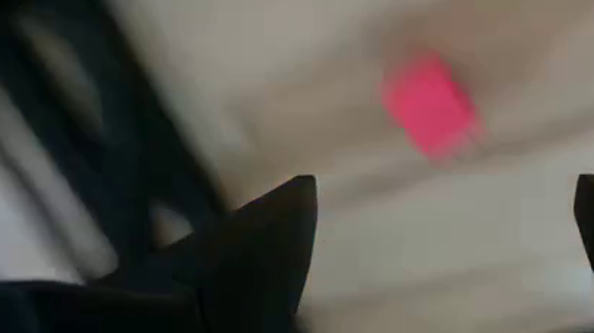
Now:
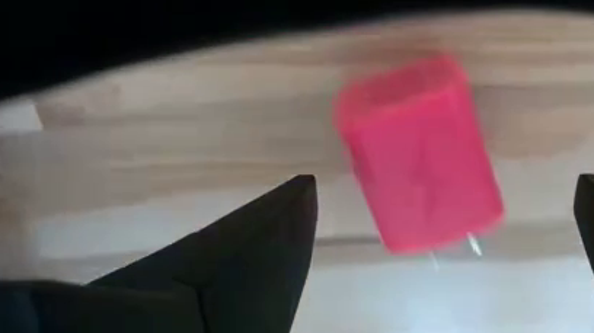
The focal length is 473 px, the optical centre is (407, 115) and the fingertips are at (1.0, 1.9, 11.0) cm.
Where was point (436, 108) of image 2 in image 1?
[432, 87]
